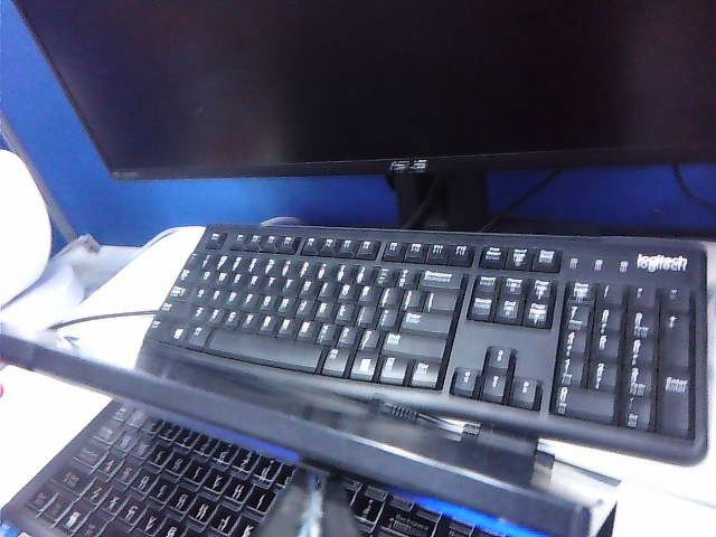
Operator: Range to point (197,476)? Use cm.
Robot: 33.8 cm
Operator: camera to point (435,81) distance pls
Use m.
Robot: 0.320 m
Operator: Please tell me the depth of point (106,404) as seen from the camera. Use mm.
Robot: 436 mm
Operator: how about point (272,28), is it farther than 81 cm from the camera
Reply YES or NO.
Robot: NO
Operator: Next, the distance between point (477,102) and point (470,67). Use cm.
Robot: 2.2 cm
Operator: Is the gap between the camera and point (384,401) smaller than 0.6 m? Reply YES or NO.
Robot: YES
